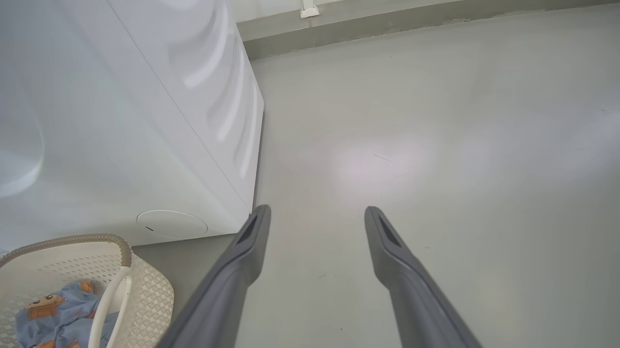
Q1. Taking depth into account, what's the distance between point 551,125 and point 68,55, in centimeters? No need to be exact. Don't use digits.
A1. seventy-four centimetres

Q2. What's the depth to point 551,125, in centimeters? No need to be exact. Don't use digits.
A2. forty-six centimetres

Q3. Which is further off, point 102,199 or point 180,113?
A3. point 102,199

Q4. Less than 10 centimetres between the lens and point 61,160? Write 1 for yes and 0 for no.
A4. 0

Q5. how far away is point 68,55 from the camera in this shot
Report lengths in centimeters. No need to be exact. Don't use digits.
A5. seventeen centimetres

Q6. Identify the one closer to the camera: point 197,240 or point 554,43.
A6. point 197,240

